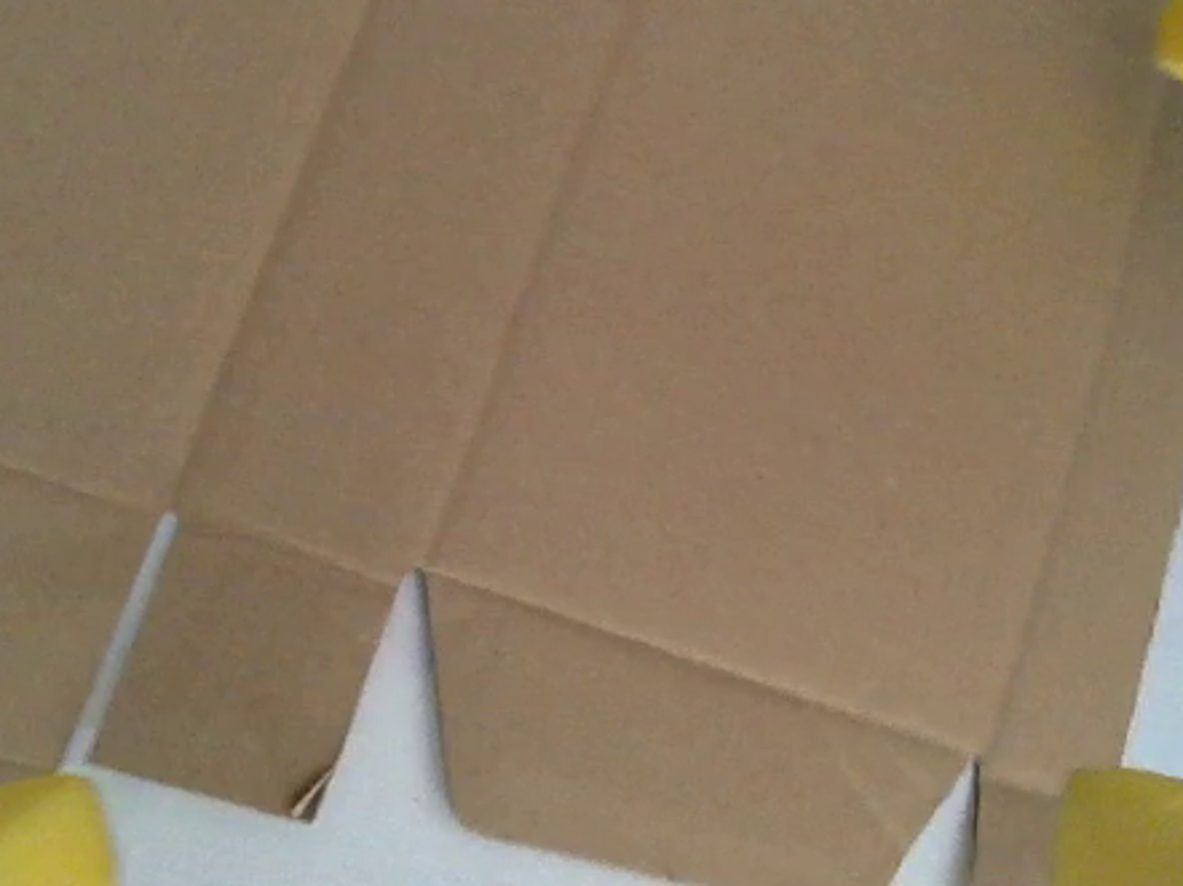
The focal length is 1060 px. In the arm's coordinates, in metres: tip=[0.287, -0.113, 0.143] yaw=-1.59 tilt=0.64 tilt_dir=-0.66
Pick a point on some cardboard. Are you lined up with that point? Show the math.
Cardboard: at (670, 220)
Spot straight below the gripper: (319, 637)
Offset right in the picture ~ 0.079 m
Offset up in the picture ~ 0.091 m
Picture right, in the arm's axes = (cos(yaw), sin(yaw)) = (cos(-1.59), sin(-1.59)) = (-0.019, -1.000)
Picture up, in the arm's axes = (-sin(yaw), cos(yaw)) = (1.000, -0.019)
Move = offset right * picture right + offset up * picture up = 0.079 * (-0.019, -1.000) + 0.091 * (1.000, -0.019) = (0.089, -0.081) m
Target = tip + move = (0.287, -0.113) + (0.089, -0.081) = (0.376, -0.194) m
Distance to move = sqrt(0.089**2 + (-0.081)**2) = 0.120 m
Lined up (within 0.02 m)? 0.120 >= 0.02, so no
